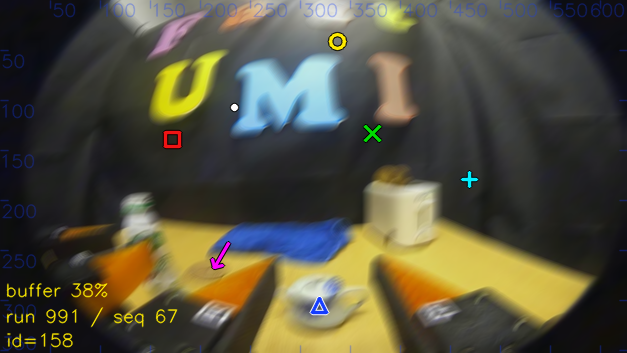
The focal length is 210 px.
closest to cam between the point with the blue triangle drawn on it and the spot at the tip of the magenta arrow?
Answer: the point with the blue triangle drawn on it
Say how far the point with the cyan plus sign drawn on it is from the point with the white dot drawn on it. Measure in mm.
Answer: 905 mm
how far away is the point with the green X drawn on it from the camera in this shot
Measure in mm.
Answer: 692 mm
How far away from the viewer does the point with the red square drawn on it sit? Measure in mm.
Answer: 633 mm
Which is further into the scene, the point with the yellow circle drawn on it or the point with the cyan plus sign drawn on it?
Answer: the point with the yellow circle drawn on it
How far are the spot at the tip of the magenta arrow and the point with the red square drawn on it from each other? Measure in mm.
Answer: 575 mm
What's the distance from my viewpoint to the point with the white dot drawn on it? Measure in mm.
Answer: 649 mm
